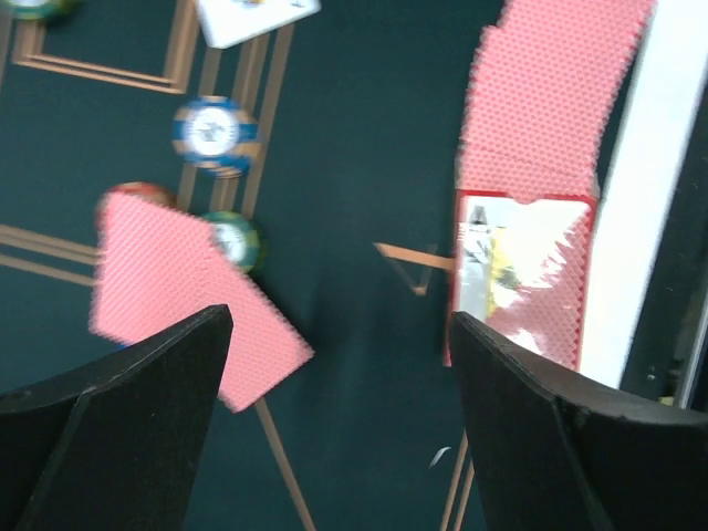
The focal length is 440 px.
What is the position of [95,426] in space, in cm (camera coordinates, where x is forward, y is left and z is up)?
(7.5, 4.5, -2.7)

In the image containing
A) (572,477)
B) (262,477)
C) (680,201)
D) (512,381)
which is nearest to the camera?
(572,477)

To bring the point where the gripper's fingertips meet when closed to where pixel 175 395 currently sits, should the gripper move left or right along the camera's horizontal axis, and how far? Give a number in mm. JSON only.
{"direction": "left", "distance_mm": 39}

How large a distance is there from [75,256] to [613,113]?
32.1 centimetres

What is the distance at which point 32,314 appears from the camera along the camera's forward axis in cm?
27.4

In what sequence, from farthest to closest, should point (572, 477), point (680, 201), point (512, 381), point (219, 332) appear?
point (680, 201) → point (219, 332) → point (512, 381) → point (572, 477)

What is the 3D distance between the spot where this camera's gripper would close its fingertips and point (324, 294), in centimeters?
10.1

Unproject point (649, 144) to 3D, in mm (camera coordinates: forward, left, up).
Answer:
(225, -156, 66)

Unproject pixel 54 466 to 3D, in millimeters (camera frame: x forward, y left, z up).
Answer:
(65, 45, -30)

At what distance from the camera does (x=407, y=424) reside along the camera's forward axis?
247 mm

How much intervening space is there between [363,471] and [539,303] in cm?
13.7

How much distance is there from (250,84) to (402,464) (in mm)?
235

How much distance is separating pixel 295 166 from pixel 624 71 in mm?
176

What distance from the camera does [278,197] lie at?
251mm

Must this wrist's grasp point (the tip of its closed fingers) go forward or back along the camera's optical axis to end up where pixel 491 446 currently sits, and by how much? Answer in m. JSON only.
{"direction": "back", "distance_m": 0.046}

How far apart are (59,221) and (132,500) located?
24.1cm

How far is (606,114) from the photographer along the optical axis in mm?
215

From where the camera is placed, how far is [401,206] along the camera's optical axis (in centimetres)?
24.2

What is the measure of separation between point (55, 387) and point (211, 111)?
0.195 metres

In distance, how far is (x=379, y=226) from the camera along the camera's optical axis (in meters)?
0.244

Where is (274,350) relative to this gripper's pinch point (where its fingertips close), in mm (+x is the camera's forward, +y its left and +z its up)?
(94, 38, -27)

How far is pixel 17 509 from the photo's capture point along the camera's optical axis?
0.062m

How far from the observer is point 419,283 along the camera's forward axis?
0.796ft

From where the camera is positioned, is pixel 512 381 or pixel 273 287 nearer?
pixel 512 381

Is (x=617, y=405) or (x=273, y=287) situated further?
(x=273, y=287)

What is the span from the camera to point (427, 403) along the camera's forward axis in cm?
24.5
